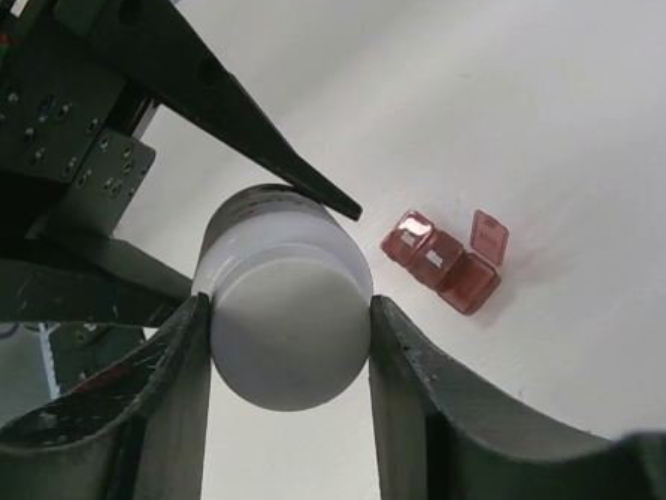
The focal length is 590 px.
The picture puts the point at column 620, row 348 at a depth of 0.377 m.
Looking at the cap located at column 288, row 332 and the containers located at column 445, row 258, the camera sits closer to the cap.
The actual distance between the containers located at column 445, row 258 and the cap located at column 288, row 332 is close to 0.303 m.
distance from the point at column 620, row 348 to the point at column 211, row 15 is roughly 0.554 m
